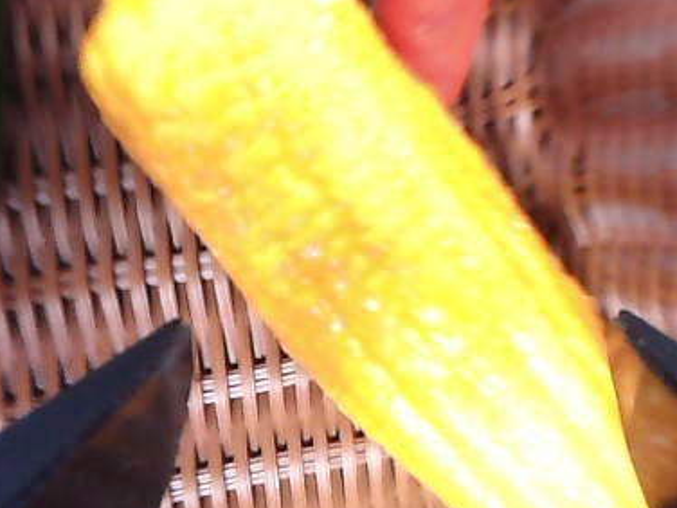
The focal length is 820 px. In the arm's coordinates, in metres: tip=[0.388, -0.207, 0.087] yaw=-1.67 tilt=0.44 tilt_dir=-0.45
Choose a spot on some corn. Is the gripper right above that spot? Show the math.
Corn: at (353, 303)
Where the gripper would land: (406, 333)
Gap right in the image: about -0.009 m
Gap up in the image: about 0.005 m
Image right, in the arm's axes = (cos(yaw), sin(yaw)) = (cos(-1.67), sin(-1.67)) = (-0.099, -0.995)
Image up, in the arm's axes = (-sin(yaw), cos(yaw)) = (0.995, -0.099)
Move = gap right * image right + gap up * image up = -0.009 * (-0.099, -0.995) + 0.005 * (0.995, -0.099) = (0.006, 0.008) m
Goal = tip + move = (0.388, -0.207) + (0.006, 0.008) = (0.394, -0.199) m
Distance to move = sqrt(0.006^2 + 0.008^2) = 0.010 m
Lined up (within 0.02 m)? 0.010 < 0.02, so yes
